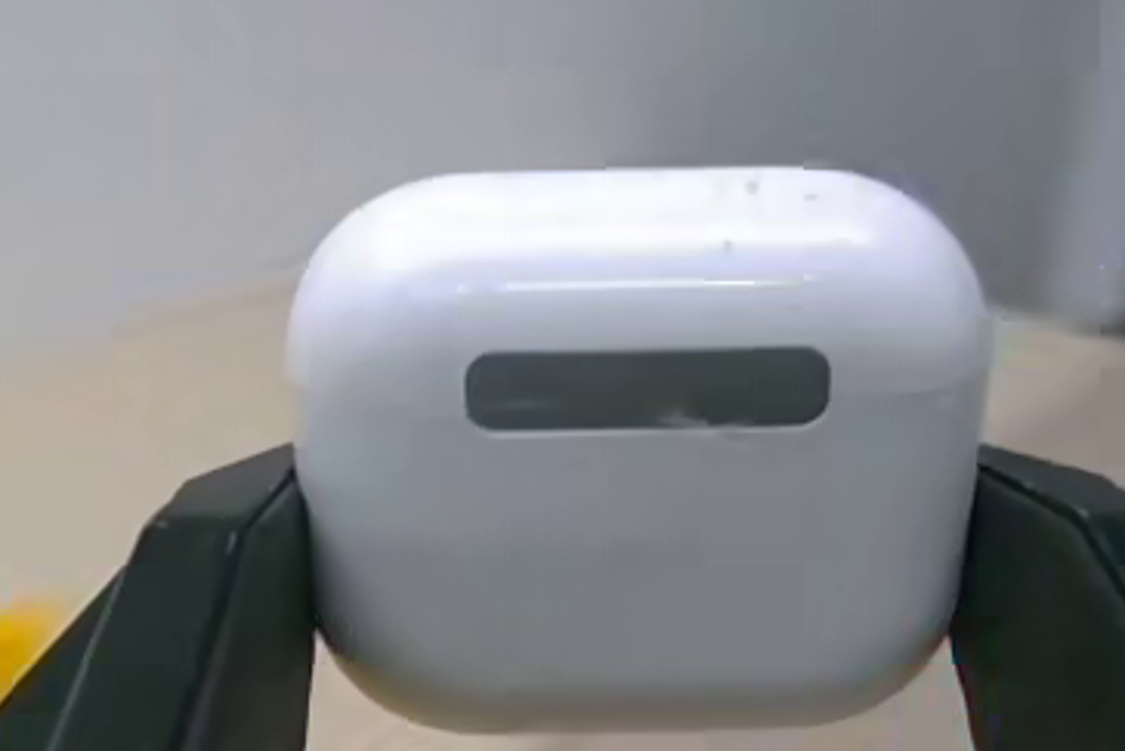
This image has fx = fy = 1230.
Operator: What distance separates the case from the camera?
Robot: 8.3 cm
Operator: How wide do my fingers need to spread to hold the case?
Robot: 4.7 cm
